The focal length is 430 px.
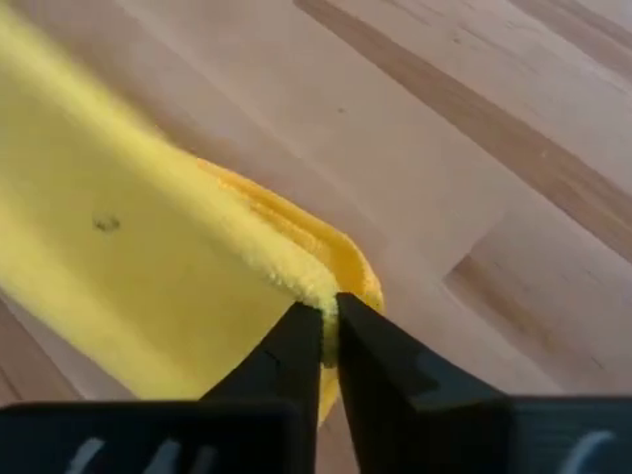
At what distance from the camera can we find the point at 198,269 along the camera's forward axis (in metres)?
0.152

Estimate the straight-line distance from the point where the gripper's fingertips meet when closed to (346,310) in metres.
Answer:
0.017

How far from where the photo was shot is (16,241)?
16.4cm

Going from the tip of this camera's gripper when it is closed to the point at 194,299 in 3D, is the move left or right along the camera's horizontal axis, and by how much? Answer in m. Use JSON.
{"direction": "left", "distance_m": 0.048}

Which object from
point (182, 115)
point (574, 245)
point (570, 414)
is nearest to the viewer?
point (570, 414)

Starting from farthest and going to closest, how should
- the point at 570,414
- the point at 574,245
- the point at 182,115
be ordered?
1. the point at 182,115
2. the point at 574,245
3. the point at 570,414

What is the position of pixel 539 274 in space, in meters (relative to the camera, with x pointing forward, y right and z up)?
(0.148, 0.075, -0.013)

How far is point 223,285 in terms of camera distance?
149 millimetres

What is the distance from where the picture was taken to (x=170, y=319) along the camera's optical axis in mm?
155

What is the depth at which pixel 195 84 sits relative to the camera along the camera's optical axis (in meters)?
0.171

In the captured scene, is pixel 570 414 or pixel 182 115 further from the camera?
pixel 182 115

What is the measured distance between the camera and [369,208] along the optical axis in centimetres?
15.8

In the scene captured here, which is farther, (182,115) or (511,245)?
(182,115)

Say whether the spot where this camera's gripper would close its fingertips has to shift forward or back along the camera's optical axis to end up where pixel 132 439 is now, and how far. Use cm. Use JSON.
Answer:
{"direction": "back", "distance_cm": 7.5}

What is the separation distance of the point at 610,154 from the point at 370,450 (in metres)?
0.130

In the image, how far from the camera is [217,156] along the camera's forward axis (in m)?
0.169

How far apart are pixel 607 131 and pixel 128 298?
178 mm

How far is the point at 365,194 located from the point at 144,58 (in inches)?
4.34

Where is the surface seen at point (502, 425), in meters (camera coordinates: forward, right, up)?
(0.037, 0.016, -0.016)

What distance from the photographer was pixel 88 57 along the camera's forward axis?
18.0 cm

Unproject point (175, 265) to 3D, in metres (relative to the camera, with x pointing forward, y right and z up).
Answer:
(0.154, -0.052, -0.010)

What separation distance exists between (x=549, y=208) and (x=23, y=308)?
216 millimetres

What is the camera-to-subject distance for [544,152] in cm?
14.9

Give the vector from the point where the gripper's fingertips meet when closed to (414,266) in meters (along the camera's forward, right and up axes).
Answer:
(0.045, 0.031, 0.008)

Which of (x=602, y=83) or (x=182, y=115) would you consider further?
(x=182, y=115)

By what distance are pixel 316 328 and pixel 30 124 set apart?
0.154 metres

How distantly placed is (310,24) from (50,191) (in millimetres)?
122
